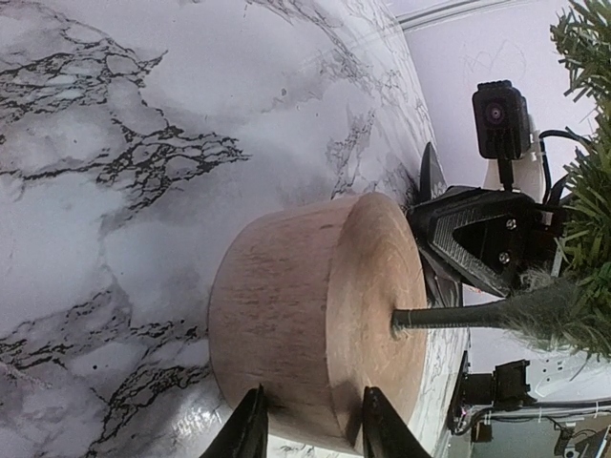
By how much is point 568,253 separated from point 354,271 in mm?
83

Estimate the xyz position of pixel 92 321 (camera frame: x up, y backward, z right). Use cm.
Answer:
(-2.4, -7.3, -6.1)

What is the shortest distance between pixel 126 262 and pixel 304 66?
166 mm

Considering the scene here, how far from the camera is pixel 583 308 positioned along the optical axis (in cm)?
7.5

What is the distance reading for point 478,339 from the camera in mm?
700

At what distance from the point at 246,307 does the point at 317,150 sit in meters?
0.119

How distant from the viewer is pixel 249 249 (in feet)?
0.368

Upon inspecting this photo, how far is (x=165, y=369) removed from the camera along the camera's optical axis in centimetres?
9.0

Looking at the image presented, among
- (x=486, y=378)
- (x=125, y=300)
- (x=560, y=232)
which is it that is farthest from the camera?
(x=486, y=378)

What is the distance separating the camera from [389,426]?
0.068 m

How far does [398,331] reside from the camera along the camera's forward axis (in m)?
0.124

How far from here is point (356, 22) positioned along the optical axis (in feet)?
1.010

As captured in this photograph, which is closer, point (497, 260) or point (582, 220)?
point (582, 220)

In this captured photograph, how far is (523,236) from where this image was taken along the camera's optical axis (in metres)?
0.169

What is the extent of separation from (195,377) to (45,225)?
68 mm

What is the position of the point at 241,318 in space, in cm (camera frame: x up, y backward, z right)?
(-2.6, -9.9, -2.3)

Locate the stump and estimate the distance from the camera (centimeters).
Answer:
(305,305), 8.7 centimeters

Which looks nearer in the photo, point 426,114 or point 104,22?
point 104,22
